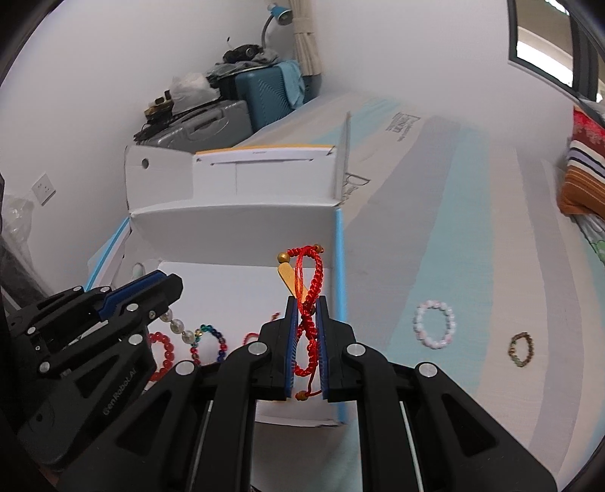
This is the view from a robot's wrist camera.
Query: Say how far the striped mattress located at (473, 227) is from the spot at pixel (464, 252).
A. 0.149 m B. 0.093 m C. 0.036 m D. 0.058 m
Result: B. 0.093 m
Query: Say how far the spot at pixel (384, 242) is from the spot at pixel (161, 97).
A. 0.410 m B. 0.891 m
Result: B. 0.891 m
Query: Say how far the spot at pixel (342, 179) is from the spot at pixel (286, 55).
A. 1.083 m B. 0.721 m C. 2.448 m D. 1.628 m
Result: A. 1.083 m
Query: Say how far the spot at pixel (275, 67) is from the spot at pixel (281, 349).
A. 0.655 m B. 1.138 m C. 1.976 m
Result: B. 1.138 m
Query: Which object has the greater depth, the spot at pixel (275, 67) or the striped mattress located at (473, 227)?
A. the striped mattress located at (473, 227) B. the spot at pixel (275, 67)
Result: B. the spot at pixel (275, 67)
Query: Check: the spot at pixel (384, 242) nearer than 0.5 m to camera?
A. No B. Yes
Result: B. Yes
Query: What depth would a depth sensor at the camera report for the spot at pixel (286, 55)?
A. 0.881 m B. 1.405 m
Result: A. 0.881 m
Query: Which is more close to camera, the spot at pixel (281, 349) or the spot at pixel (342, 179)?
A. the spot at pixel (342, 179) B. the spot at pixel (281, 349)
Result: B. the spot at pixel (281, 349)
